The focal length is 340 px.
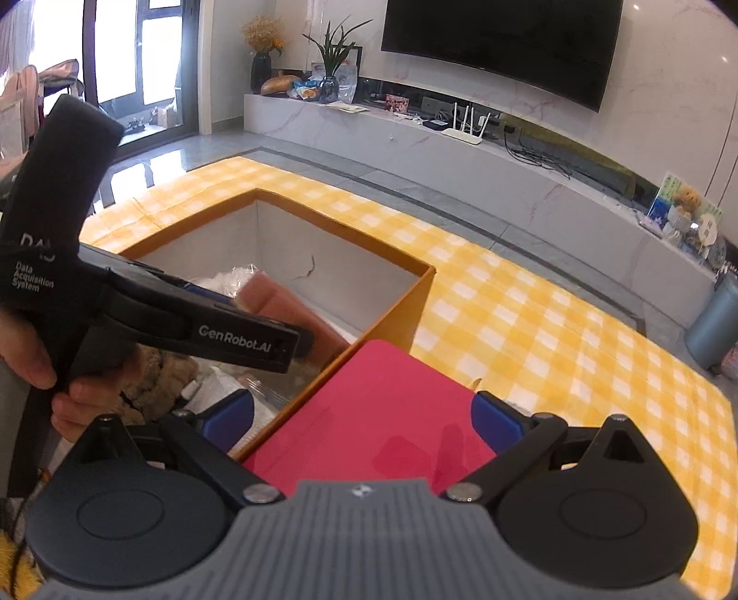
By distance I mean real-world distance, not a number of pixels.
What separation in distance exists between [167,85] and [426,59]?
2451 millimetres

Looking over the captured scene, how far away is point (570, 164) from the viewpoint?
4.705 ft

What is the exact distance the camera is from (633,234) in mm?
1179

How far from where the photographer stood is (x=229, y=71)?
2023 mm

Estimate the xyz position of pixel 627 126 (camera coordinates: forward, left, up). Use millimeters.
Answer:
(1109, -1265, 884)

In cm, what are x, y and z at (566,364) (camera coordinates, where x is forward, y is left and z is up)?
(35.8, -24.1, -6.4)

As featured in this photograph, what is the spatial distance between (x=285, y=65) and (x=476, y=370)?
261.5cm

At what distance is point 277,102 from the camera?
1.99 metres

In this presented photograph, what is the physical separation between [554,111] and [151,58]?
3.20 meters

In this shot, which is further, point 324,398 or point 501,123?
point 501,123

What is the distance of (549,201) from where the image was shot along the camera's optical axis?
138.2 cm

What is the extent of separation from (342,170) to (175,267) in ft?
5.49

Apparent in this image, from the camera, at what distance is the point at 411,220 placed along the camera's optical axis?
0.56 meters

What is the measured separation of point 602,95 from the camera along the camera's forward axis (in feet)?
3.44

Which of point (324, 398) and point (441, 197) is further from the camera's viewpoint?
point (441, 197)

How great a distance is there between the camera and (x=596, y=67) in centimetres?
98.3

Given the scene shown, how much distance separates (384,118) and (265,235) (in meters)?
1.63

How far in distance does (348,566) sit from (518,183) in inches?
66.57

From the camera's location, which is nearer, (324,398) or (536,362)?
(324,398)

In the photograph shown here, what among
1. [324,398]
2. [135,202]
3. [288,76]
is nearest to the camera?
[324,398]

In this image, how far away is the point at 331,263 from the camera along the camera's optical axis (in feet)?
1.07

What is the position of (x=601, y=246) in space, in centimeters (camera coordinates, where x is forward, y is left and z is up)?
(131.4, -110.6, 29.8)

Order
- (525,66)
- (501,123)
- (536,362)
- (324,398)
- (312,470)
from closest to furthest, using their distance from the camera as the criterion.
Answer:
(312,470) → (324,398) → (536,362) → (525,66) → (501,123)
